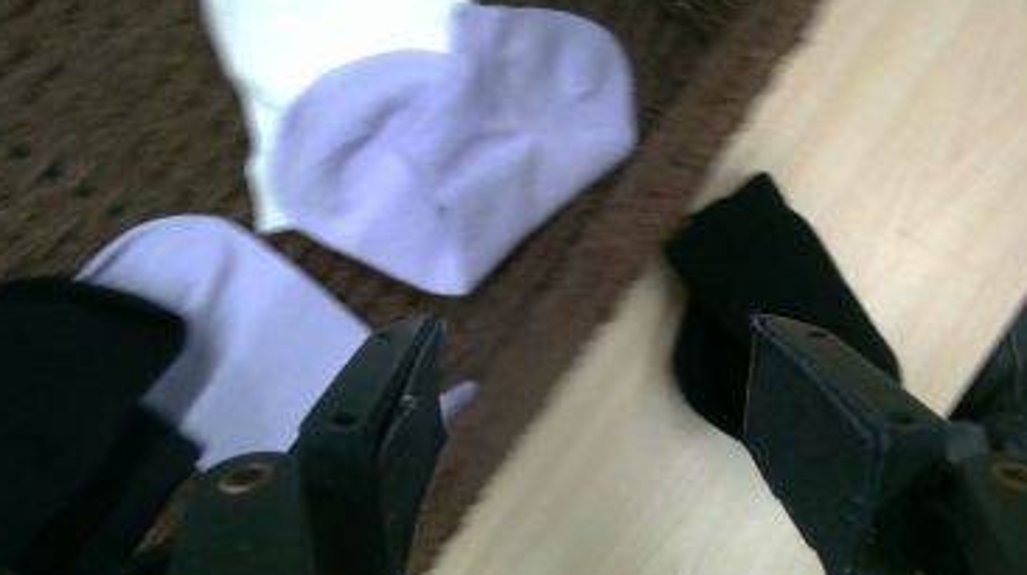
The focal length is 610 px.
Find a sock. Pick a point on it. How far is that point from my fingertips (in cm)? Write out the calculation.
Where the fingertips would meet: pixel (591, 357), depth ≈ 11.2 cm
Sock: pixel (747, 259), depth ≈ 24.7 cm
Ahead = object depth - fingertip depth = 24.7 - 11.2 = 13.5 cm
Right of the fingertips ≈ 7.7 cm
Down from the fingertips ≈ -3.2 cm
Distance = √(ahead² + right² + down²) = √(13.5² + 7.7² + (-3.2)²) = 15.9 cm
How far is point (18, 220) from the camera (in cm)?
22.0
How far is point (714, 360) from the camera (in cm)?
24.9
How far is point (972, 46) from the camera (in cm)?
27.3
